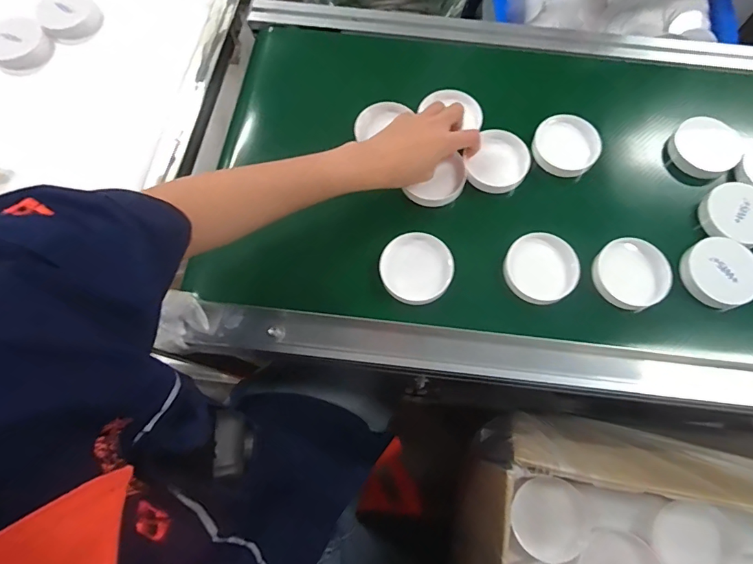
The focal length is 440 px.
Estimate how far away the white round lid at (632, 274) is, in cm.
47.9
